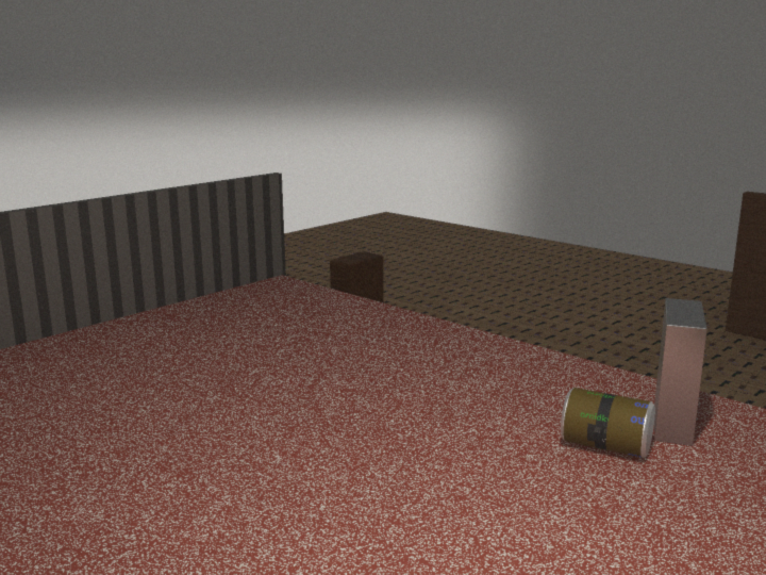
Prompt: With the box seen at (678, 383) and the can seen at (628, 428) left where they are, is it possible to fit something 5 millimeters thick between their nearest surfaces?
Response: yes

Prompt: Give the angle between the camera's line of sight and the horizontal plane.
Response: around 17 degrees

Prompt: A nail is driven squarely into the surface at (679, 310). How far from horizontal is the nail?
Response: around 90 degrees

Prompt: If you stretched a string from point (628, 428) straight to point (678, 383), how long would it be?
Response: around 103 millimeters

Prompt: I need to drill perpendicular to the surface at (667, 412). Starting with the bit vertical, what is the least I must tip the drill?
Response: around 90 degrees

